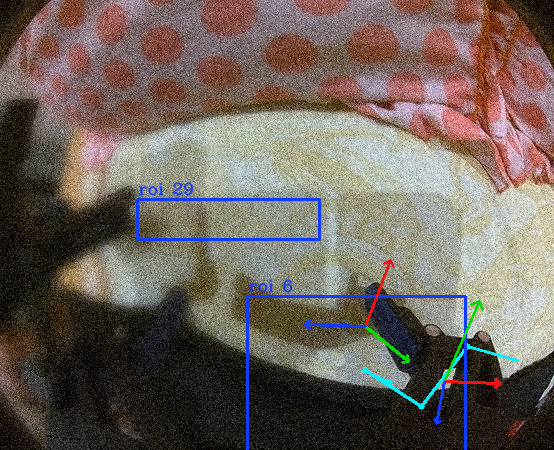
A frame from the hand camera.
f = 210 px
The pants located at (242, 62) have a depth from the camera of 11.6 centimeters.
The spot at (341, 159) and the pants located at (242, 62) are 10.9 centimeters apart.
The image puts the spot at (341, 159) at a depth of 16.6 centimeters.
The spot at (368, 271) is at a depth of 15.6 centimeters.
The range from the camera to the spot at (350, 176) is 16.3 centimeters.
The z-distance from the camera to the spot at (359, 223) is 16.0 centimeters.
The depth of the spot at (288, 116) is 18.0 centimeters.
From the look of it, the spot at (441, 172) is 13.8 centimeters from the camera.
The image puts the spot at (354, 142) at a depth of 16.2 centimeters.
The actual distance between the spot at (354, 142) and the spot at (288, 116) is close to 6.5 centimeters.
